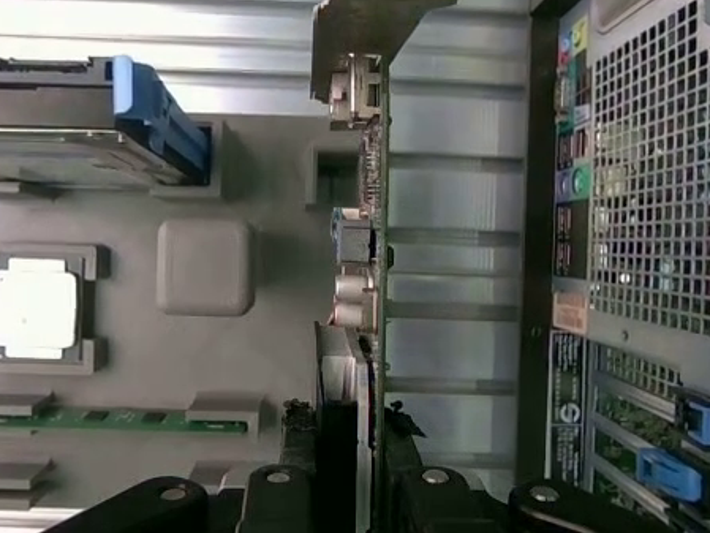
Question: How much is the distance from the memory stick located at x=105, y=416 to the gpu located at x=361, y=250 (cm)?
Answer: 21.5 centimeters.

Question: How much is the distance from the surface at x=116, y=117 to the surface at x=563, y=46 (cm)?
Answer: 23.3 centimeters.

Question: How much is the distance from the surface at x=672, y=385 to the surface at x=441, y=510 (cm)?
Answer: 15.6 centimeters.

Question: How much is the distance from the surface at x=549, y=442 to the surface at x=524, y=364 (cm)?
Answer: 4.1 centimeters.

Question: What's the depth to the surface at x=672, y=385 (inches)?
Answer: 8.7 inches.

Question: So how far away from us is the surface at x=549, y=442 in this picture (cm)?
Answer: 32.7 centimeters.

